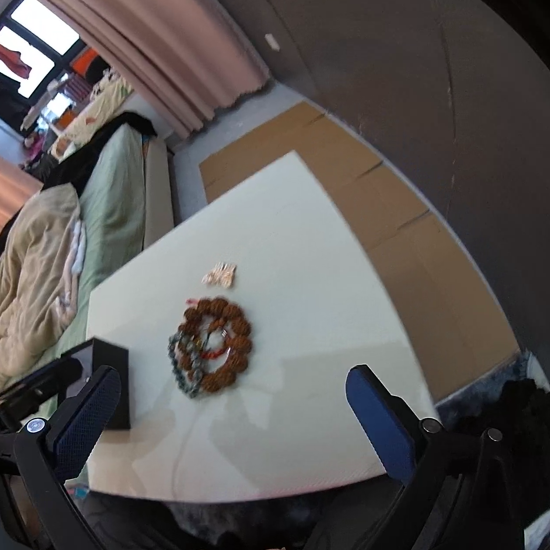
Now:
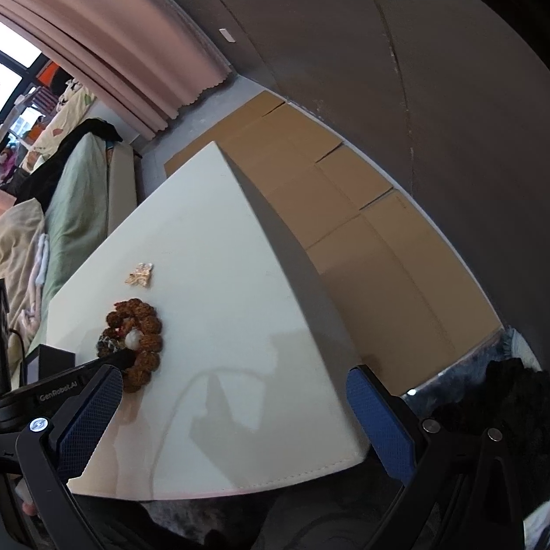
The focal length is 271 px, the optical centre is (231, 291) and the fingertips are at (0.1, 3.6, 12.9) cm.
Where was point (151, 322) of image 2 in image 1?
[243, 324]
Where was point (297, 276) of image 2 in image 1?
[389, 290]
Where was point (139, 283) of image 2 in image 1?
[220, 282]
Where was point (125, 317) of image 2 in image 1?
[206, 315]
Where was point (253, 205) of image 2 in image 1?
[346, 218]
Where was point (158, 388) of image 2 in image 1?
[245, 390]
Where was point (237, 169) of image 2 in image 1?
[319, 182]
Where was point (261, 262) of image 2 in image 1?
[360, 275]
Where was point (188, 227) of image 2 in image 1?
[276, 233]
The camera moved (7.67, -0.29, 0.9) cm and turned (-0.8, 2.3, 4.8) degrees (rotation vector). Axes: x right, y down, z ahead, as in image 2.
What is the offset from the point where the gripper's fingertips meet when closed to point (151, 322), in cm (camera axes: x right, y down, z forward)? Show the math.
Match in image 1: (243, 324)
Lens distortion: small
Corrected for the turn = (243, 324) rotated by (0.8, -2.3, -4.8) degrees = (235, 319)
Parallax in x = 235 − 151 = 84 px
Pixels from centre = 235 − 231 = 4 px
Depth = (focal length × move right − pixels from centre × move ahead) ÷ parallax = (271 × 7.67 − 4 × 0.9) ÷ 84 = (2078.57 − 3.6) ÷ 84 = 2074.97 ÷ 84 = 24.7 cm
Right of the camera ≈ -7.6 cm
Down from the camera ≈ 3.0 cm
Offset = (right, down, depth) − fingertips = (-7.6, 3.0, 24.7) − (0.1, 3.6, 12.9) = (-7.7, -0.6, 11.8) cm
Between the fingers? no
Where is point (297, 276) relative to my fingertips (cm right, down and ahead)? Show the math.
Match in image 1: (389, 290)
Lens distortion: too large to triangulate
Depth ≈ 21.4 cm
Right of the camera ≈ 5.4 cm
Down from the camera ≈ -1.2 cm
Offset = (right, down, depth) − fingertips = (5.4, -1.2, 21.4) − (0.1, 3.6, 12.9) = (5.3, -4.8, 8.5) cm
Between the fingers? no
